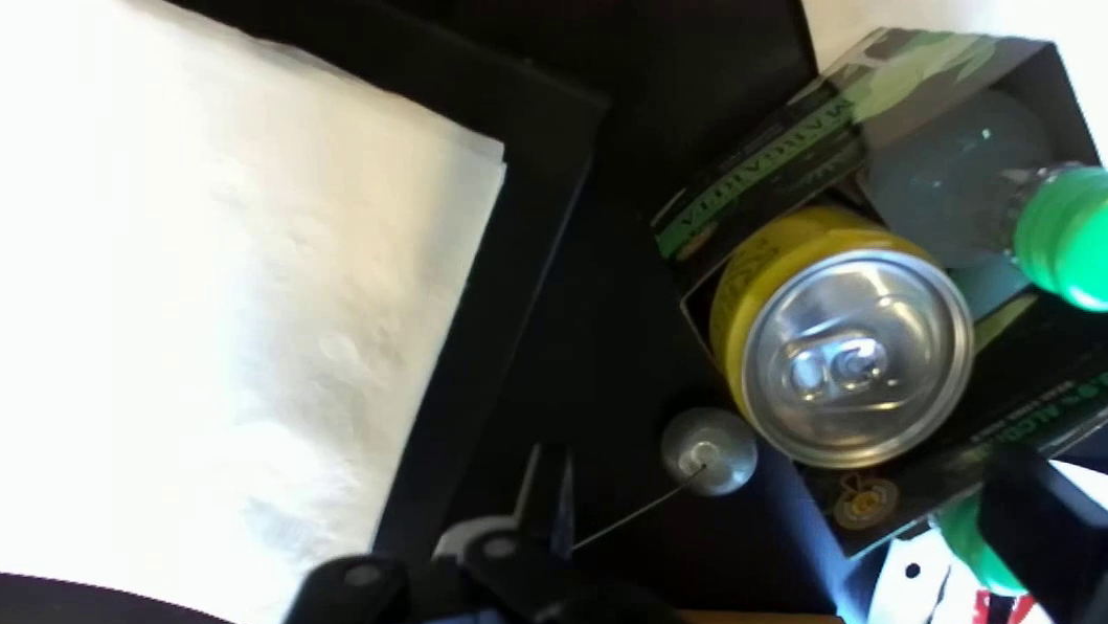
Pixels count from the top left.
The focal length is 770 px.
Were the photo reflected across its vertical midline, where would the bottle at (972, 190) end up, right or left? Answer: Left
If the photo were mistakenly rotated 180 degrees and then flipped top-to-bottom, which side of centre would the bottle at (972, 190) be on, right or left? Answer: Left
